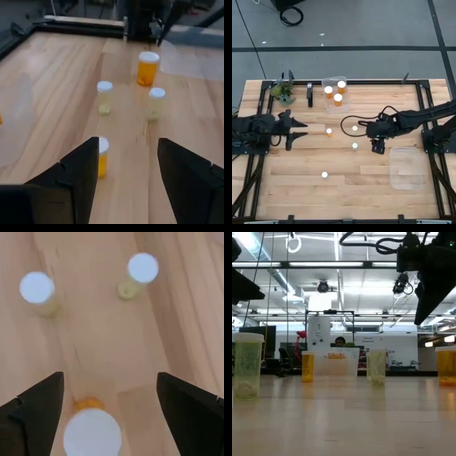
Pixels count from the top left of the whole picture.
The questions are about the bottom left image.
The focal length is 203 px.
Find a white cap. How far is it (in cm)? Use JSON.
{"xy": [92, 431], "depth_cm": 14.9}
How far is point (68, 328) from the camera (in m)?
0.22
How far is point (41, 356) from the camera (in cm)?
21.6
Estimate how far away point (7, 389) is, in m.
0.21
